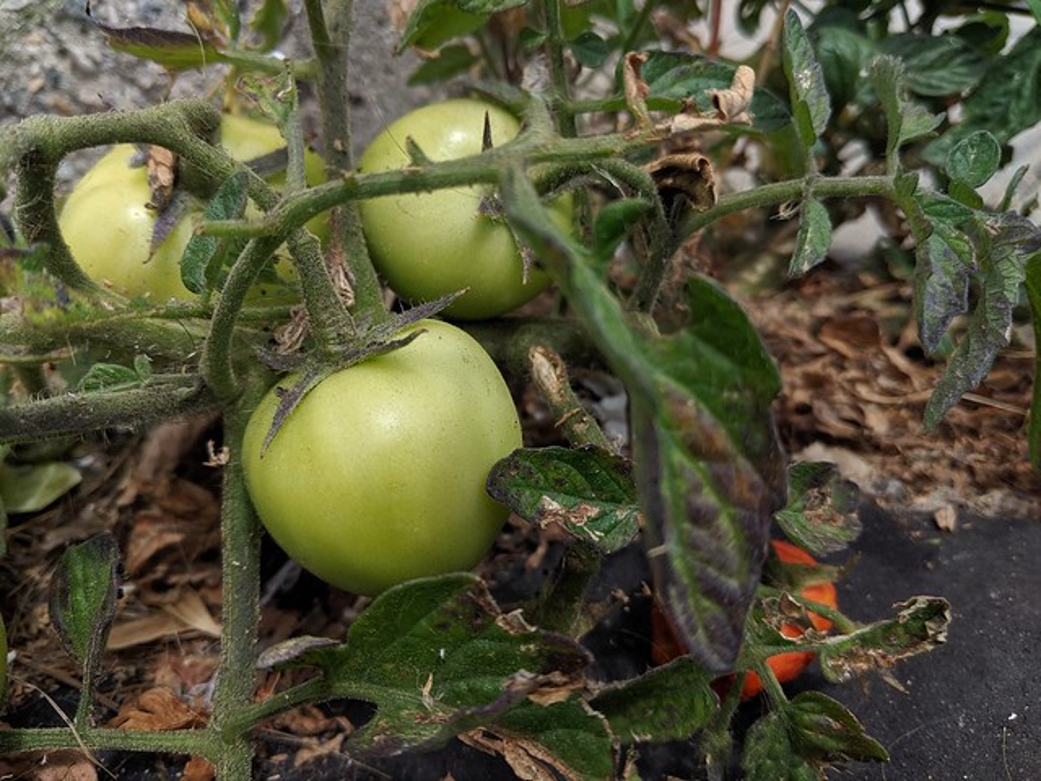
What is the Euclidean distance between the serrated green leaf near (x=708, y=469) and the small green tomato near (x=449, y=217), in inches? 7
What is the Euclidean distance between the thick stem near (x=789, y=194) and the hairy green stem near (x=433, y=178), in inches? 5
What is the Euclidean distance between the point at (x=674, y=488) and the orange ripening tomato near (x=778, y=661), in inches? 6
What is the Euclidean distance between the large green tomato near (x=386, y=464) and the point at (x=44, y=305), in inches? 4
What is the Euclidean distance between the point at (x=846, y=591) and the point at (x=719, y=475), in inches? 8
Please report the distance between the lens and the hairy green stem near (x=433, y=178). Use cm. 32
